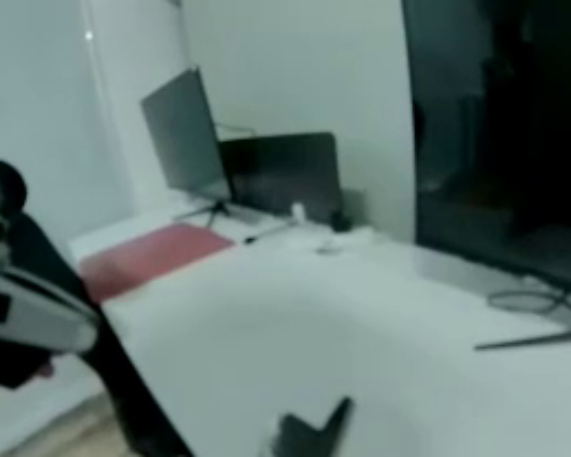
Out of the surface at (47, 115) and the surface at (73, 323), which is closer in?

The surface at (73, 323).

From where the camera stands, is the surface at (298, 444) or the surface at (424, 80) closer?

The surface at (298, 444).

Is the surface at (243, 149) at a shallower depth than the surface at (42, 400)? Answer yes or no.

Yes.

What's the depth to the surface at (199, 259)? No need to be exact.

85 cm.

